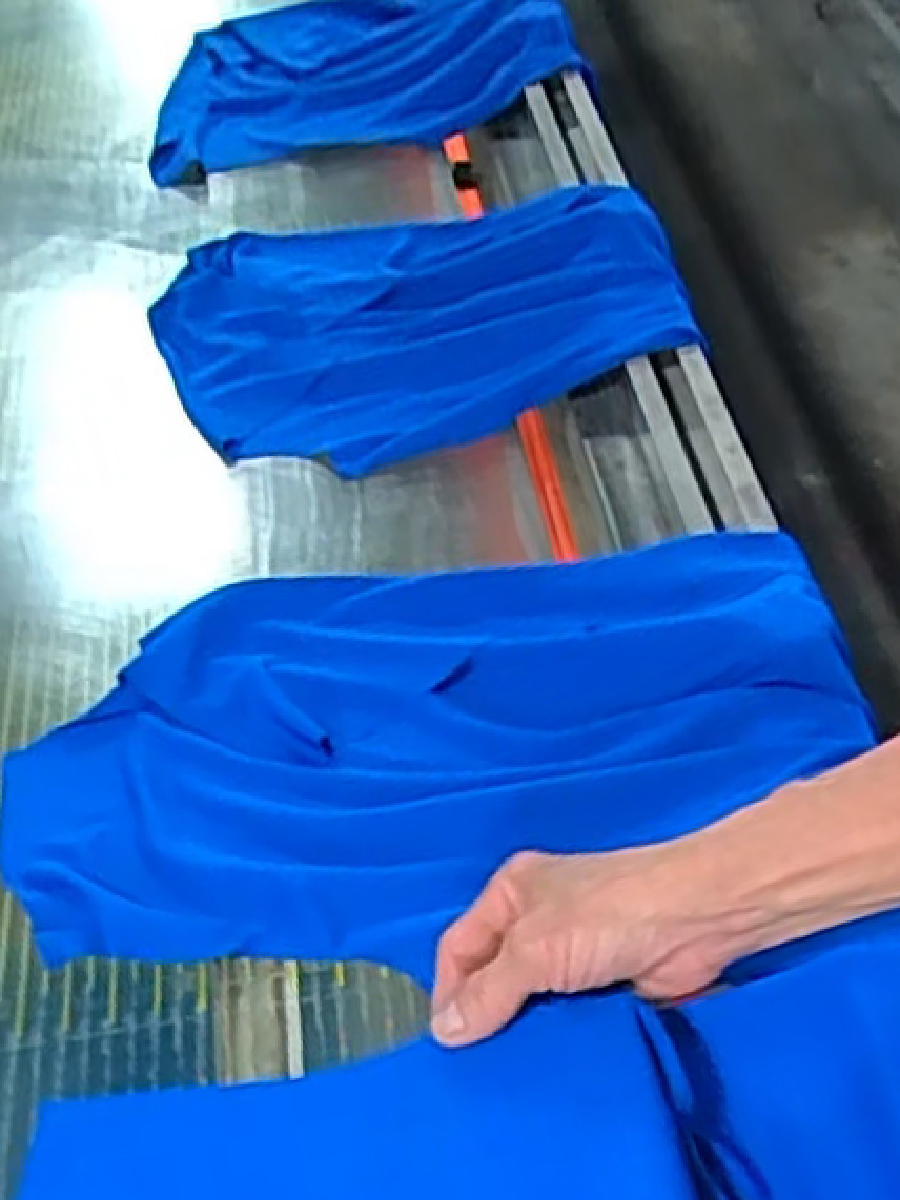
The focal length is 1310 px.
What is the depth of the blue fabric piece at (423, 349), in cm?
88.1
